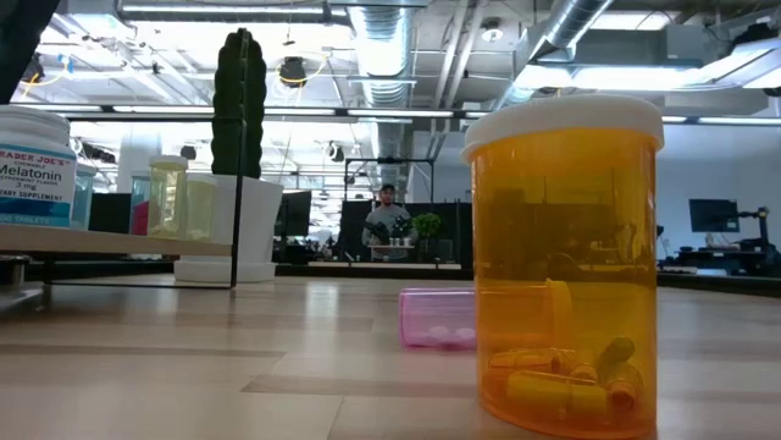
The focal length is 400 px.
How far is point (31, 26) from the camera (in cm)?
40.1
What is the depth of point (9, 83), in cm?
39.9
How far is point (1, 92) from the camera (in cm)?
39.5
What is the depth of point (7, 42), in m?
0.383
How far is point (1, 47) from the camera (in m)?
0.379
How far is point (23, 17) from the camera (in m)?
0.390
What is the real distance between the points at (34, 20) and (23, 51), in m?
0.034
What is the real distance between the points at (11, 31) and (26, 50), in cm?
2.4
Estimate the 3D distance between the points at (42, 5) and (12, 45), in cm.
5.2
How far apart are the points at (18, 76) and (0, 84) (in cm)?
2.1
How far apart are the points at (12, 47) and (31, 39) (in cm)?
2.2
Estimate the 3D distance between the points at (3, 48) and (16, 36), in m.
0.018
